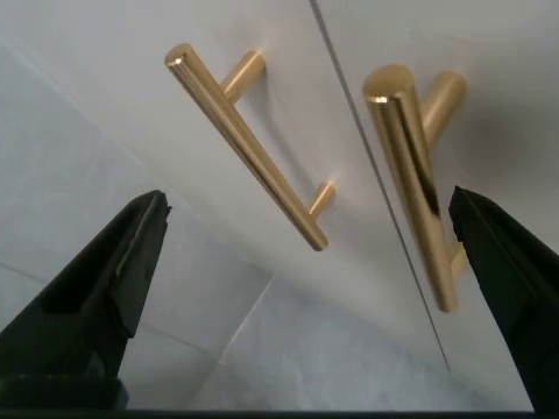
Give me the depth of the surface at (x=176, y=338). 758 millimetres
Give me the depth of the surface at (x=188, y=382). 833 millimetres
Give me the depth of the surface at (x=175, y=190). 630 millimetres
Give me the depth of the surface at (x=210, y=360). 852 millimetres
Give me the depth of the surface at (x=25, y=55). 441 millimetres
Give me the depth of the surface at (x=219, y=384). 882 millimetres
